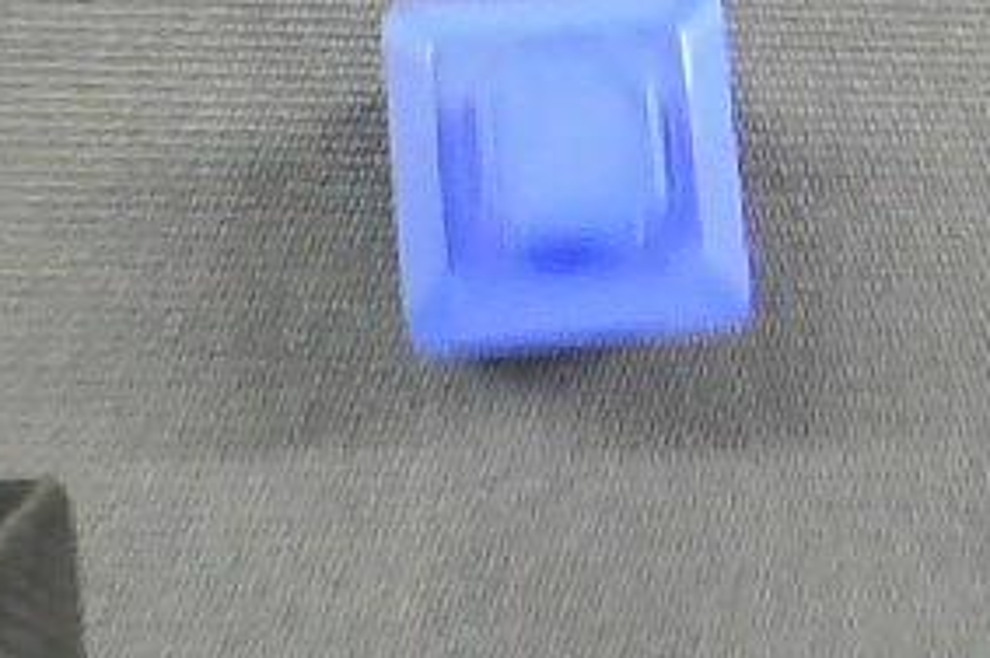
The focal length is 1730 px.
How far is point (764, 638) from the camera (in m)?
0.29
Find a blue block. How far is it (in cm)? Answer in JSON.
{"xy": [568, 194], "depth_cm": 21.1}
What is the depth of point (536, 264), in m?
0.22
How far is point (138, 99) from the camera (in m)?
0.29
